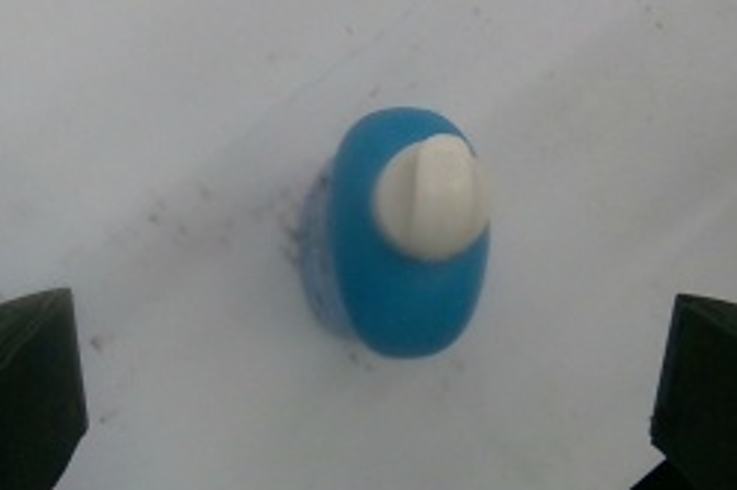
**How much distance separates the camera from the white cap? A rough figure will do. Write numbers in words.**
Seventeen centimetres

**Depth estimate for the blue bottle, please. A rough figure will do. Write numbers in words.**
Eighteen centimetres

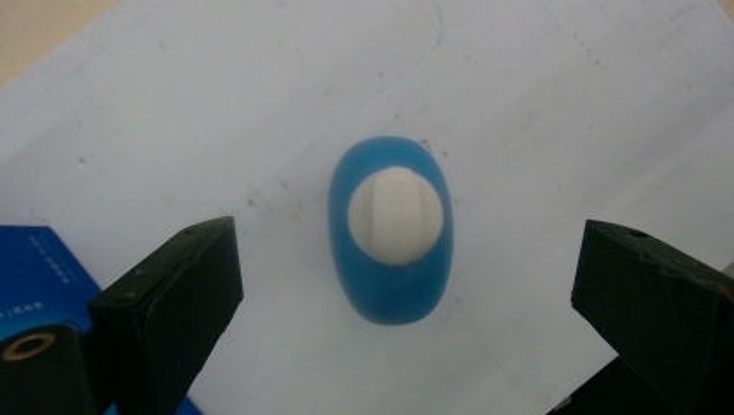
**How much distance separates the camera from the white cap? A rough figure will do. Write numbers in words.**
Twelve centimetres

